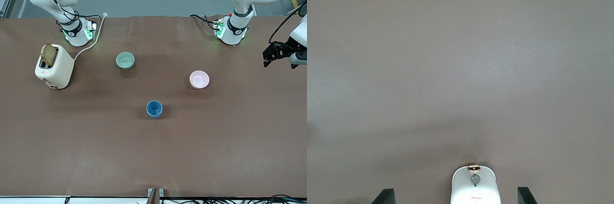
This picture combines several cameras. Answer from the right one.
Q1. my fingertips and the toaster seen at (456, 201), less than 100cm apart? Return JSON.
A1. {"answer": true}

